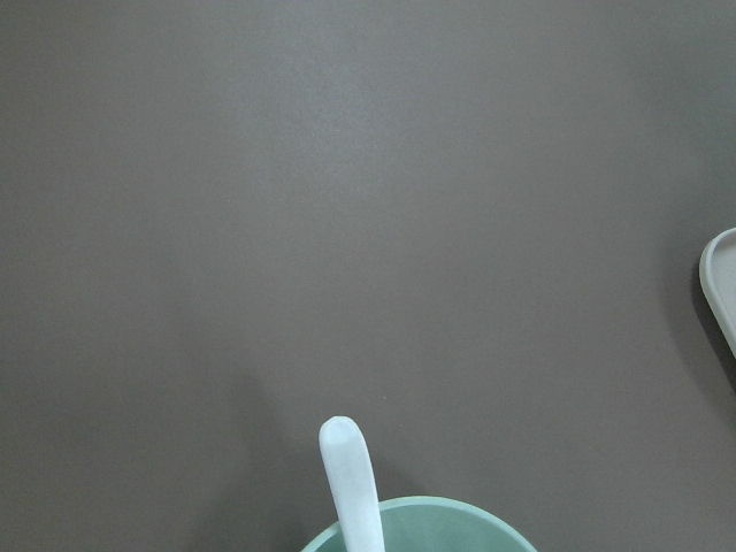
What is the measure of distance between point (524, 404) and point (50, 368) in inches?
9.52

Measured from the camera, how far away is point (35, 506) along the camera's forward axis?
0.773 ft

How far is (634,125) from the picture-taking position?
1.201 ft

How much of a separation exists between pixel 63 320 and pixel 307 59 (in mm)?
202

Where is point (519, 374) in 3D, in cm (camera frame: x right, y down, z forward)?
(8.4, 5.3, 29.9)

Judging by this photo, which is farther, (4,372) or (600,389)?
(600,389)

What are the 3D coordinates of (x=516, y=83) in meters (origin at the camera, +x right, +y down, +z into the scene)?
(0.098, -0.130, 0.355)

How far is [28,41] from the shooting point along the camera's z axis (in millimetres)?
295

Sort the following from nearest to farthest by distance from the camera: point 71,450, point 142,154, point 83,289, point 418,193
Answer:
1. point 71,450
2. point 83,289
3. point 142,154
4. point 418,193

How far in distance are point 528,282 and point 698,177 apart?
0.16 m

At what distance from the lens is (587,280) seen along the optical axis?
32.5 centimetres

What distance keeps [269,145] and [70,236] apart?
115 mm

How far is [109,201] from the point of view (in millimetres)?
279

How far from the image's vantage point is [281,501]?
0.841 ft

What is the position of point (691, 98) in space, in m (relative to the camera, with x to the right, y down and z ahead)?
(0.233, -0.131, 0.384)

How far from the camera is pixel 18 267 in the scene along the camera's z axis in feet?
0.86

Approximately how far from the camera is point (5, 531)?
231 mm

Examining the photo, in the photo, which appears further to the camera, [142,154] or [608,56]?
[608,56]

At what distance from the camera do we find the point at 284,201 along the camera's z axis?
0.30 m

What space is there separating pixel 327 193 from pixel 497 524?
0.19 metres

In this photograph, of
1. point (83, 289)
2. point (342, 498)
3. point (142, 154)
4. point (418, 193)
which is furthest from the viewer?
point (418, 193)

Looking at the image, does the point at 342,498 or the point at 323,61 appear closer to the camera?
the point at 342,498

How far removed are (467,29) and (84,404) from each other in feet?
1.05
